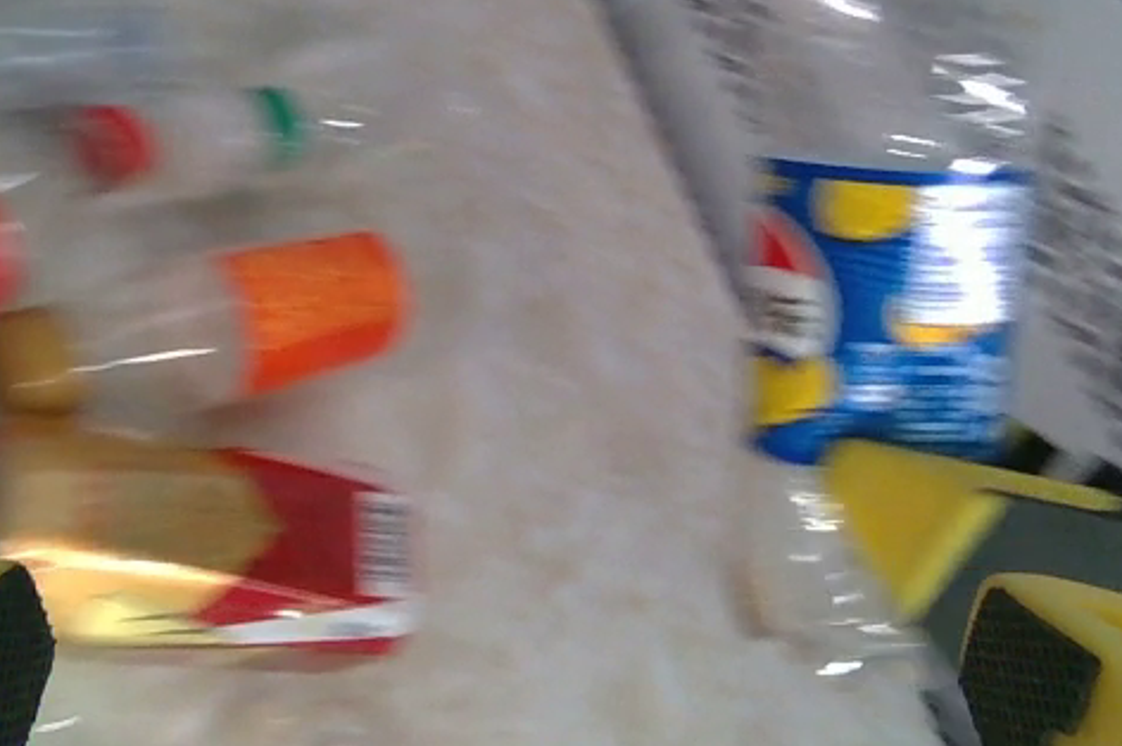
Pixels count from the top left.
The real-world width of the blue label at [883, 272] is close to 0.061m.
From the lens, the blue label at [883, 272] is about 0.220m away.
